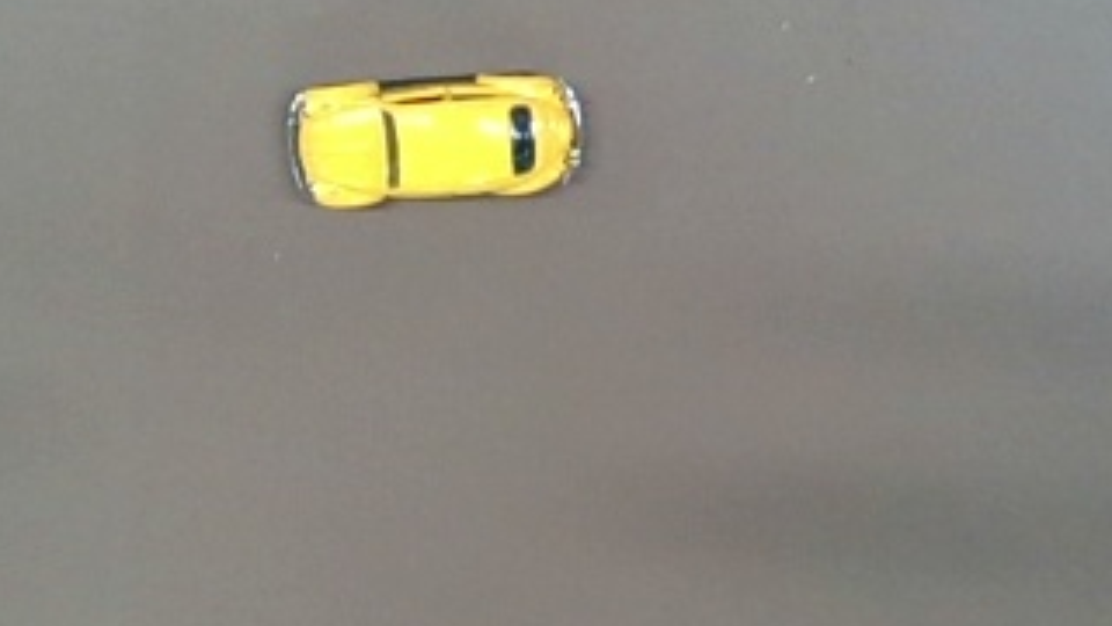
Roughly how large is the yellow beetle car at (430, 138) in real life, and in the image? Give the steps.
Actual size ≈ 11.2 cm
Endpoints: (291, 149), (582, 128)
Size in pixels = √((582 − 291)² + (149 − 128)²) = 292 px
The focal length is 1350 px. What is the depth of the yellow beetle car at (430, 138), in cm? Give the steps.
Distance = focal length × actual size ÷ size in pixels = 1350 × 11.2 ÷ 292 = 51.8 cm
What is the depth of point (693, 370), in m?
0.558
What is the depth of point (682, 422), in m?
0.564
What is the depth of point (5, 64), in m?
0.525
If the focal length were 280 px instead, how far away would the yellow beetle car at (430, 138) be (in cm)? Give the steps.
Distance = focal length × actual size ÷ size in pixels = 280 × 11.2 ÷ 292 = 10.7 cm
